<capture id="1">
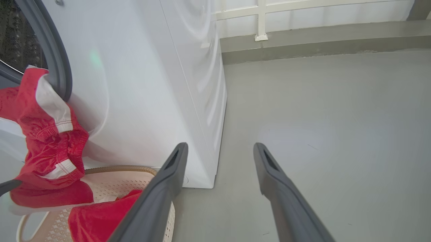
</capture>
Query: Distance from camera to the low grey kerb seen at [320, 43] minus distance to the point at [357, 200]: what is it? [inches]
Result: 18.8 inches, approximately.
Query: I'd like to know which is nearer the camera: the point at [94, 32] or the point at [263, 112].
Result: It looks like the point at [94, 32] is nearer.
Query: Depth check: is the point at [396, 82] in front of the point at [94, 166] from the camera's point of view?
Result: no
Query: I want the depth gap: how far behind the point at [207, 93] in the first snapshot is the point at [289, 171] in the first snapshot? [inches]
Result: Roughly 3.0 inches farther from the camera.
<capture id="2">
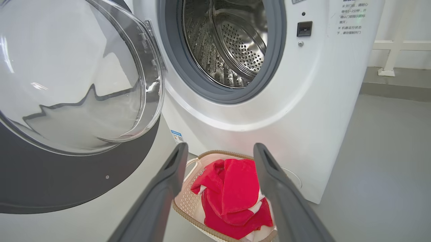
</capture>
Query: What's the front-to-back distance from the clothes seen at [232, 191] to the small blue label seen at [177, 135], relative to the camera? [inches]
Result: 11.7 inches, approximately.
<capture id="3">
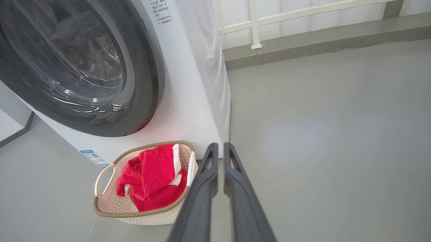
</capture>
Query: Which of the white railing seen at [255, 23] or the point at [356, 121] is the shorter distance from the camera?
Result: The point at [356, 121], I think.
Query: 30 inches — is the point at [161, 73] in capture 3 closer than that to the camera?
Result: yes
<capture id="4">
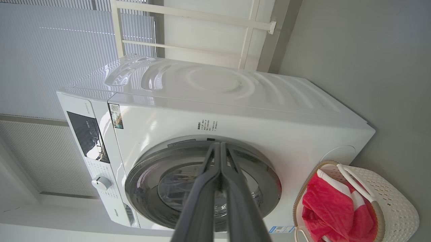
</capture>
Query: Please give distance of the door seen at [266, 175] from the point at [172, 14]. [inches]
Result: They're about 43.5 inches apart.
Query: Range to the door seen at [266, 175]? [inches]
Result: It's roughly 17.7 inches from the lens.
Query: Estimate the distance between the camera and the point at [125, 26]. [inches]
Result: Somewhere near 43.6 inches.
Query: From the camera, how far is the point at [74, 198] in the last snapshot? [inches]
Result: Somewhere near 76.4 inches.
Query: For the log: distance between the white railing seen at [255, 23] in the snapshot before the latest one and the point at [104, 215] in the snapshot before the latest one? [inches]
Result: Estimated: 52.1 inches.
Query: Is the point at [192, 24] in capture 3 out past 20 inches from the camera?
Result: no
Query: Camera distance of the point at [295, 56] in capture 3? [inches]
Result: About 43.2 inches from the camera.
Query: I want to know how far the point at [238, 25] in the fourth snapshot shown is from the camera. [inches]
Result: It's 43.9 inches away.
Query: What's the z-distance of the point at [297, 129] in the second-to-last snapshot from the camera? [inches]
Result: Approximately 26.4 inches.
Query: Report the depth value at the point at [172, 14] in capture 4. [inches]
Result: The camera is 40.1 inches from the point at [172, 14] in capture 4.
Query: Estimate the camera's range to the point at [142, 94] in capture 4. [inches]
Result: Its depth is about 16.8 inches.
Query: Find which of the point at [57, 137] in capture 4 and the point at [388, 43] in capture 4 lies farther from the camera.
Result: It would be the point at [57, 137] in capture 4.
